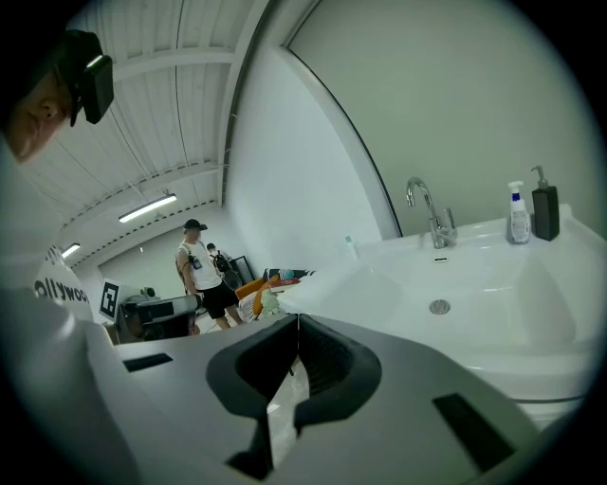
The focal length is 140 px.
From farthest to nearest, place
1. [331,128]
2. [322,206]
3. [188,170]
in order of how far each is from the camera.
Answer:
[188,170]
[322,206]
[331,128]

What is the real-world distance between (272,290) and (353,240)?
0.766 metres

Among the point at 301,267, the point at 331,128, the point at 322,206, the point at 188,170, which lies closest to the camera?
the point at 331,128

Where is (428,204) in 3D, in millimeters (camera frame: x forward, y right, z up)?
(364, 400, 125)

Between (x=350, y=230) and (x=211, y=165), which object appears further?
(x=211, y=165)

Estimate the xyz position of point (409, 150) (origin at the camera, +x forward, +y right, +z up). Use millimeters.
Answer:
(503, 490, 430)

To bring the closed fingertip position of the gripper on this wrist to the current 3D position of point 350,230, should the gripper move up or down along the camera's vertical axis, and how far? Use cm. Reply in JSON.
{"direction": "up", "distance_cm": 12.2}

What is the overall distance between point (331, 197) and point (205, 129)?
2.015m

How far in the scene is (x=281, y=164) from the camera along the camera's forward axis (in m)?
1.018

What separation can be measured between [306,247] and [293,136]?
0.821 m

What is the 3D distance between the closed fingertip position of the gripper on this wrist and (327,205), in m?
0.785

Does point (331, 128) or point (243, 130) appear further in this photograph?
point (243, 130)

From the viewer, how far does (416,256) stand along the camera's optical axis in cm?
43.3

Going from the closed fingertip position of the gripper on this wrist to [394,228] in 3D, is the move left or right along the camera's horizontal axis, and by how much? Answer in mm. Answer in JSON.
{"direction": "right", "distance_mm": 497}

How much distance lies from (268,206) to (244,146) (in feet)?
2.620

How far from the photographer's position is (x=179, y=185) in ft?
6.964

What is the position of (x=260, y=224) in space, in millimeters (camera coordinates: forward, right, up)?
(1826, -556, 251)

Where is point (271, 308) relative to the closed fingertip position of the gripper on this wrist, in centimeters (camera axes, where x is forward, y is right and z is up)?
(90.7, -22.7, -43.8)

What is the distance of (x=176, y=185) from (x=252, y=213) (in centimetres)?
180.7

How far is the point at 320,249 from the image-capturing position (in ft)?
3.425

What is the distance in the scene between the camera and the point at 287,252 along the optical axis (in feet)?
4.887

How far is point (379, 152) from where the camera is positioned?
61.4cm

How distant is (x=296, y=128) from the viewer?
0.755 meters

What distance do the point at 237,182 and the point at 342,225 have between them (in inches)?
75.61

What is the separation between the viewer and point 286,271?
1569 mm

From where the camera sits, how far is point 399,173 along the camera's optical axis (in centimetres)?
58.7

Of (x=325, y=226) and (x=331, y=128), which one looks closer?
(x=331, y=128)
